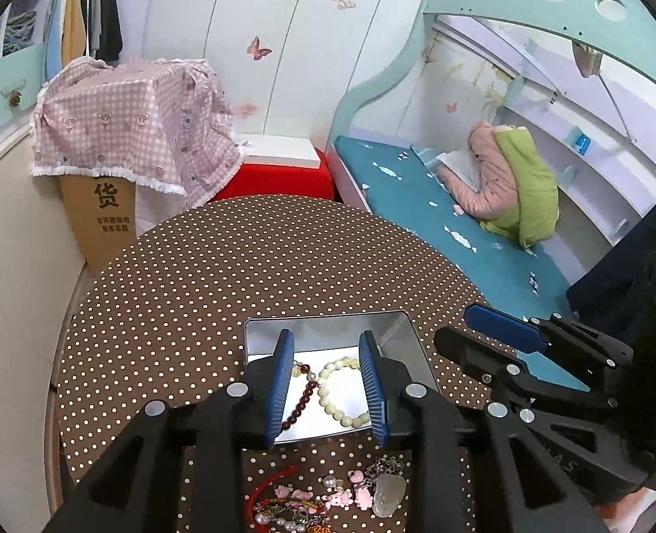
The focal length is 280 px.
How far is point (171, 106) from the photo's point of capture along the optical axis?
706mm

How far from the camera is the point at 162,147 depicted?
62.0 cm

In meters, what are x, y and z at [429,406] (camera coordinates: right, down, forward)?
(0.030, 0.040, 0.068)

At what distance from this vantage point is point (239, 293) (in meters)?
0.292

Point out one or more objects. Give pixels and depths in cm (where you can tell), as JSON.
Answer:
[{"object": "silver tin box", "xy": [326, 323], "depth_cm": 22.4}, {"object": "cream bead bracelet", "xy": [339, 397]}, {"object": "dark red bead bracelet", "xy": [301, 404]}, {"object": "round polka-dot table", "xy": [236, 267], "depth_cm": 31.5}]

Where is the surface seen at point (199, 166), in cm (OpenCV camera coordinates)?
(-57.2, -44.8, 107.5)

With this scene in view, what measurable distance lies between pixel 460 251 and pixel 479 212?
357mm

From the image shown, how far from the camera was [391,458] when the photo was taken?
0.663 ft

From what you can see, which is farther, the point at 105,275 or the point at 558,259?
the point at 558,259

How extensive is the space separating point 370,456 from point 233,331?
0.178 m

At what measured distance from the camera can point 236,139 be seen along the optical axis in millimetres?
1278

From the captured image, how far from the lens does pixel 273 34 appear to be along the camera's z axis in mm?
982

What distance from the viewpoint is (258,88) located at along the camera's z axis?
1.189 metres

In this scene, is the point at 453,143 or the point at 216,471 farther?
the point at 453,143

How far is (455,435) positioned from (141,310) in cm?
29.3

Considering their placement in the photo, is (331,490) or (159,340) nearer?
(331,490)

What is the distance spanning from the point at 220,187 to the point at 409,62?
123.3cm

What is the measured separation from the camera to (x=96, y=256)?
86.2cm
